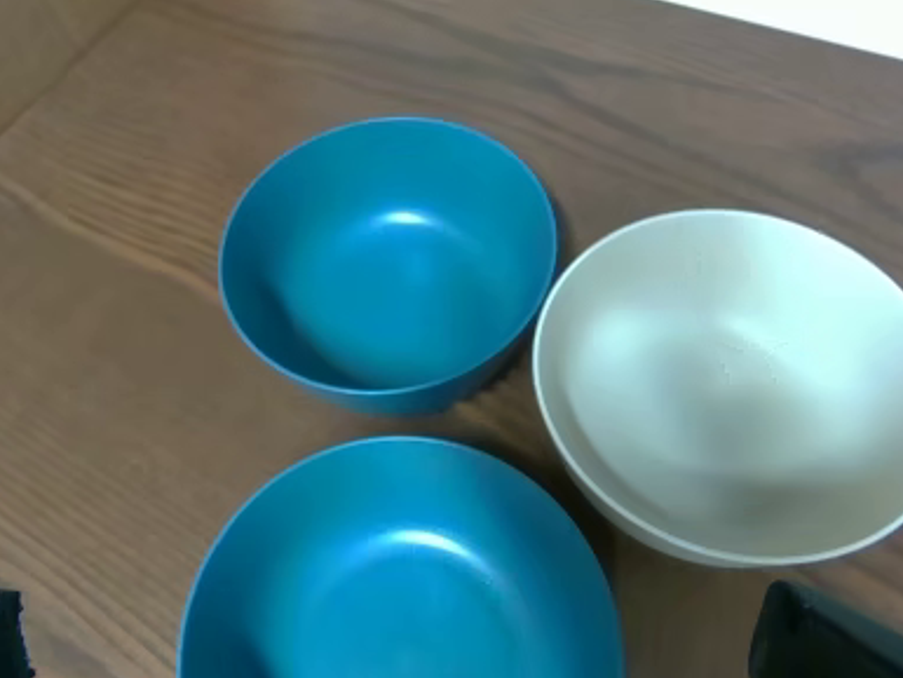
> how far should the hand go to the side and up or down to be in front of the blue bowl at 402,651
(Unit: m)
right: 0.013 m, down: 0.194 m
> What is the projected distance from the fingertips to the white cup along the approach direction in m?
0.266 m
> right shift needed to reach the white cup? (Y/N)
Y
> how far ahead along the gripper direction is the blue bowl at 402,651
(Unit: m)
0.176 m
